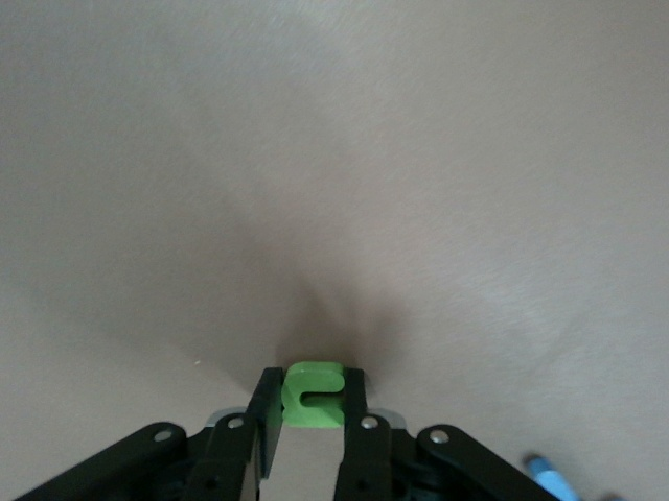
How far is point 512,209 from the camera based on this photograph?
5.77 inches

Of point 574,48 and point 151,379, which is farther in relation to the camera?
point 151,379

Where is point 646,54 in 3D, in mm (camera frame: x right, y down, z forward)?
(104, -68, 136)

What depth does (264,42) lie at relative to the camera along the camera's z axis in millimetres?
141

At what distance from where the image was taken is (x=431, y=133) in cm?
14.3

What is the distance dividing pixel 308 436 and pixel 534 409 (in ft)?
0.297

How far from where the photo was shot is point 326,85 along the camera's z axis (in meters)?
0.142

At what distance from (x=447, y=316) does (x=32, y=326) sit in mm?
165

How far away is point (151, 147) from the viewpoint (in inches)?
5.84

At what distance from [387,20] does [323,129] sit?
1.68 inches

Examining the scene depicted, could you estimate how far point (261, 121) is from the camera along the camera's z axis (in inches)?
5.72

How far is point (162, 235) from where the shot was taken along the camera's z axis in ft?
0.503

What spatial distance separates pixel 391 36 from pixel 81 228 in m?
0.135

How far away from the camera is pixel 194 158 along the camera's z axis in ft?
0.486

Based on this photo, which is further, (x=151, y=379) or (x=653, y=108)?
(x=151, y=379)

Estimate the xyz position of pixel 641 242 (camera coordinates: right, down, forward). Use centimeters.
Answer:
(11.0, -0.4, 14.6)

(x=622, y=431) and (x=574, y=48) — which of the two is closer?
(x=574, y=48)

